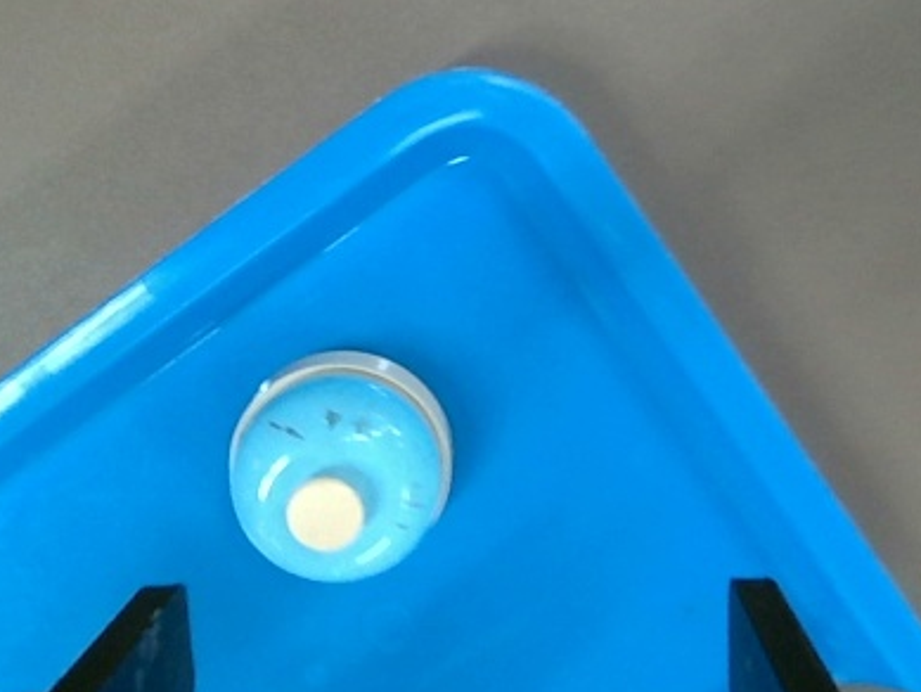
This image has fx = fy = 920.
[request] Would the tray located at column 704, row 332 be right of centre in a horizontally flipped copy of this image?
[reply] No
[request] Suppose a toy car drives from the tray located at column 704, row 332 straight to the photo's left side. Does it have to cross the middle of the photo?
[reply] Yes
